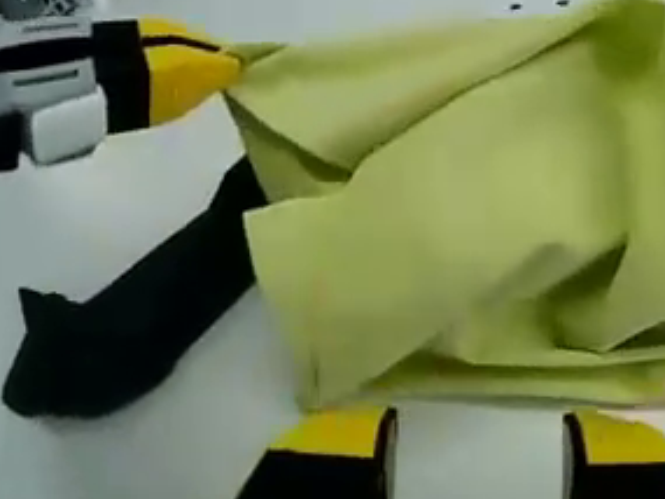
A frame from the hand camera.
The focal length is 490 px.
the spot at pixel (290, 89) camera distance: 0.191 meters.
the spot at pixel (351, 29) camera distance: 0.370 meters.
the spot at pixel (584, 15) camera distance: 0.127 meters.
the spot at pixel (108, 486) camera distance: 0.195 meters.
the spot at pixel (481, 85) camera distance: 0.145 meters.
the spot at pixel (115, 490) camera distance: 0.192 meters.
